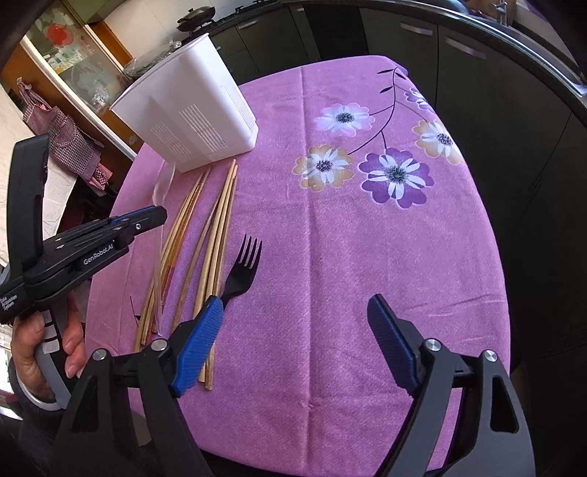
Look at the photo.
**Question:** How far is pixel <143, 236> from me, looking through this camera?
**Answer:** About 28 cm.

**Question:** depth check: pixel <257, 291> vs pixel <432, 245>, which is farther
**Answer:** Looks like pixel <257, 291>.

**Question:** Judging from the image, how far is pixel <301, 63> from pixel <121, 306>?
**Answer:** Close to 189 cm.

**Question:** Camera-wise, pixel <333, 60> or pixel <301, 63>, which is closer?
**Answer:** Looks like pixel <333, 60>.

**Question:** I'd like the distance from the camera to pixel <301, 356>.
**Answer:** 16 cm from the camera.

